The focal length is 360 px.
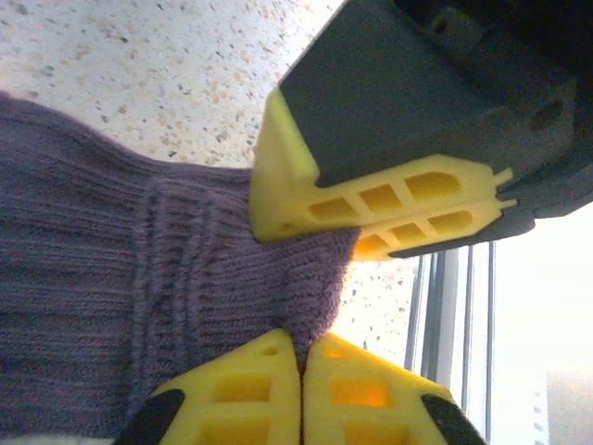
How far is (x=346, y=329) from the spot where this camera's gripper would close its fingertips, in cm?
6.9

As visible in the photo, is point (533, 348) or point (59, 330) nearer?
point (59, 330)

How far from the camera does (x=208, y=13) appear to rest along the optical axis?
0.471 feet

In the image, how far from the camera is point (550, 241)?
340 mm

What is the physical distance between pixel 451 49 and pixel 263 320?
7.2 cm

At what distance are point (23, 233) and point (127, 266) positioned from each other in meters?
0.025

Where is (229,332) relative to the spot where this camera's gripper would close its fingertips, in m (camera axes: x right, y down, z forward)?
(-0.018, -0.007, -0.003)

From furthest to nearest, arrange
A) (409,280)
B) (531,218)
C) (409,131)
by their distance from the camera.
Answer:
1. (409,280)
2. (531,218)
3. (409,131)

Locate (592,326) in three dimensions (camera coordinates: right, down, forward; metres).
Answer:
(0.306, 0.108, 0.369)

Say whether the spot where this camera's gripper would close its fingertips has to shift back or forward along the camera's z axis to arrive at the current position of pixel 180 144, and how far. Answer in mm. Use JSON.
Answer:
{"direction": "forward", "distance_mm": 32}

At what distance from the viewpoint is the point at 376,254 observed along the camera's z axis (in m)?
0.110

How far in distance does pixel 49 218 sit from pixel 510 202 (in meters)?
0.110

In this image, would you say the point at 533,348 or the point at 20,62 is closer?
the point at 20,62

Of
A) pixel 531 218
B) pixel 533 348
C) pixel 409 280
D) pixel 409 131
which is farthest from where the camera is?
pixel 533 348

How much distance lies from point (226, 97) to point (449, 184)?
97 millimetres

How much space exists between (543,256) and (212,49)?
12.88 inches

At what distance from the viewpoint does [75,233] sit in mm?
89

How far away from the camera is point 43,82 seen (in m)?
0.102

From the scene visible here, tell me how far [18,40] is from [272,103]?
0.252 ft

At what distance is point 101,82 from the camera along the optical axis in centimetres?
11.2

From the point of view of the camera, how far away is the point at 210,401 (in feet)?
0.199

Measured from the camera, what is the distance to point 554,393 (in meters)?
0.283

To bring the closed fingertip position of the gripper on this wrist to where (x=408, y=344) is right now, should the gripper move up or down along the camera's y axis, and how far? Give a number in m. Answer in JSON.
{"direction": "down", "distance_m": 0.028}

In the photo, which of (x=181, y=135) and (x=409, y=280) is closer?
(x=181, y=135)

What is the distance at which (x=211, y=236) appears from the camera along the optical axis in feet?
0.314

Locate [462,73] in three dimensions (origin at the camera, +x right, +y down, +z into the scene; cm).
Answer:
(3.0, -2.6, 6.4)

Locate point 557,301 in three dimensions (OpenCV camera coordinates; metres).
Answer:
(0.236, 0.072, 0.322)
